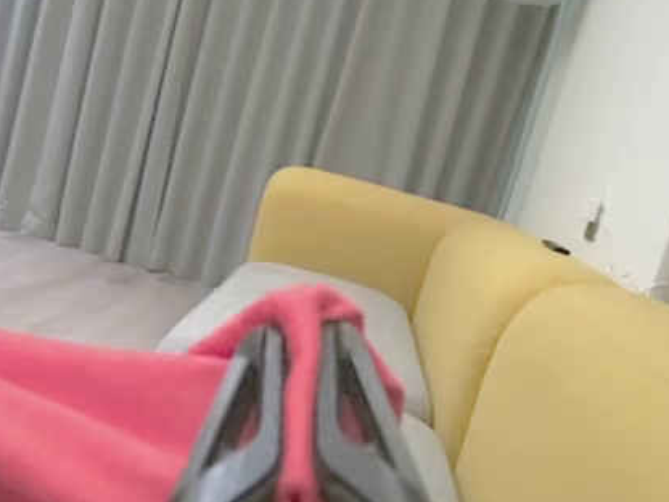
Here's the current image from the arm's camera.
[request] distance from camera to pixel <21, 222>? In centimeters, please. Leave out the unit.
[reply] 354.9
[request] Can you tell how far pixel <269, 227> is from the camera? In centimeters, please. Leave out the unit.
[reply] 272.1
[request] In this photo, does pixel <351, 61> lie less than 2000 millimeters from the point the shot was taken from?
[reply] No.
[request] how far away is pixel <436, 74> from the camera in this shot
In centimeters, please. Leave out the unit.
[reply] 345.2
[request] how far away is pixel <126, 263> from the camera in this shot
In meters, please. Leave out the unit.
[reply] 3.561
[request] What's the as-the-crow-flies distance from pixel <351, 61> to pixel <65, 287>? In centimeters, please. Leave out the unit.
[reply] 153.0
